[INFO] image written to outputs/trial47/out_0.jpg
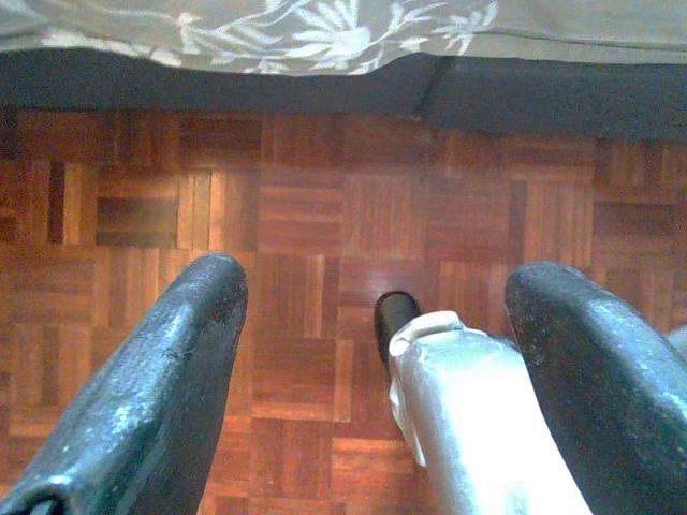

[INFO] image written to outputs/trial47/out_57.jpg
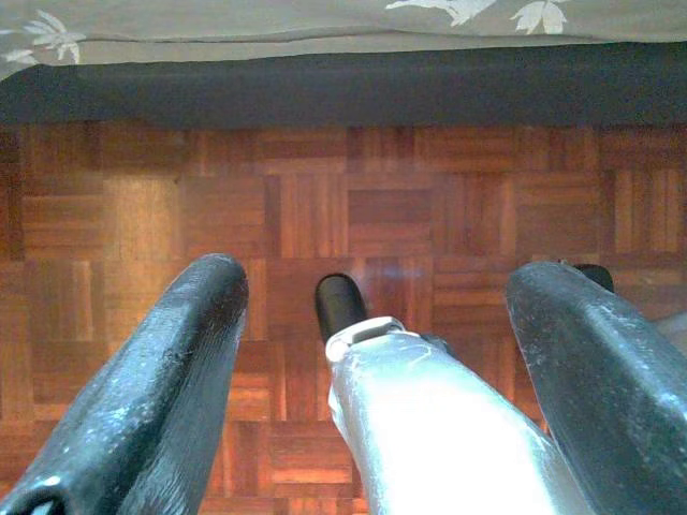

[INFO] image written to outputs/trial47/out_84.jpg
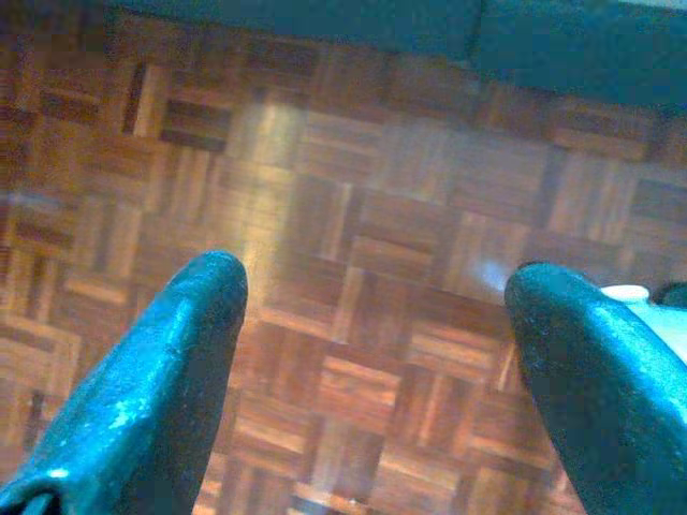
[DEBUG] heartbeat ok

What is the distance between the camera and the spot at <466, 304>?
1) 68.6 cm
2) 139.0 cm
1)
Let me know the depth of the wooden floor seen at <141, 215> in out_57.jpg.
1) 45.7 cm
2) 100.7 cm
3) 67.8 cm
3)
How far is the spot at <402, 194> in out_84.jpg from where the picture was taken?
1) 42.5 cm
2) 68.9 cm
2)
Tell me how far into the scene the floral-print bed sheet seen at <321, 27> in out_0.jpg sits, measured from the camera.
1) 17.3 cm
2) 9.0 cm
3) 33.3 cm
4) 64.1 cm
3)
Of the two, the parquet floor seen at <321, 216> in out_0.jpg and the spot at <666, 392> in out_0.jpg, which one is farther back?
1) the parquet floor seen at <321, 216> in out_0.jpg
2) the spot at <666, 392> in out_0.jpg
1)
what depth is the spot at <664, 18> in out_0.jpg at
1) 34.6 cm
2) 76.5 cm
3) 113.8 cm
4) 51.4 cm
1)
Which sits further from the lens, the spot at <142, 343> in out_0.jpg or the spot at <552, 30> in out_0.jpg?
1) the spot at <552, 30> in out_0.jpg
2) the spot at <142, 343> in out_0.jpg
1)
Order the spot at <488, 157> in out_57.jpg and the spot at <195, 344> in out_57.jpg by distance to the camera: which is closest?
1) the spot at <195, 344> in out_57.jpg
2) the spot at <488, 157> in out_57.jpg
1)
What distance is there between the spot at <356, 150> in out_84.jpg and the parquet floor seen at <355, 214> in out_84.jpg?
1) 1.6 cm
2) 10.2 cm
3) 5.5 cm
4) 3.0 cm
2)
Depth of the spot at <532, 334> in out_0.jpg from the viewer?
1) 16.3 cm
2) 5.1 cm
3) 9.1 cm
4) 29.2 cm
3)
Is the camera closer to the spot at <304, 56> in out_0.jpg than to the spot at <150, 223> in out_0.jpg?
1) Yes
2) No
1)
